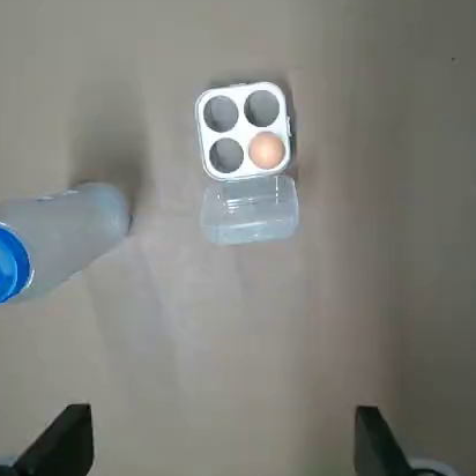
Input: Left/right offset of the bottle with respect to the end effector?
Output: left: 171 mm
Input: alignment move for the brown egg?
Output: right: 21 mm and up: 137 mm
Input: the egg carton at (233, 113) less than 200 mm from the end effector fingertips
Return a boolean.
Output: false
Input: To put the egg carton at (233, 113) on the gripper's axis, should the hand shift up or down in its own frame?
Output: up
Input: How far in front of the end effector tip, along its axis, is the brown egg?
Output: ~356 mm
